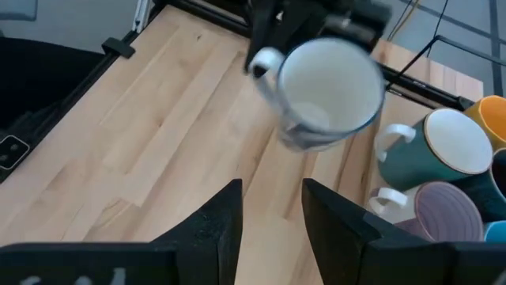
A graduated filter darkens the photo progressively toward its top edge. Which of the yellow mug near 487,111 or the lilac mug near 432,210 gets darkened more? the yellow mug
A horizontal line sweeps up the photo from the bottom edge. Which of the lilac mug near 432,210 or the green mug near 439,150 does it touch first? the lilac mug
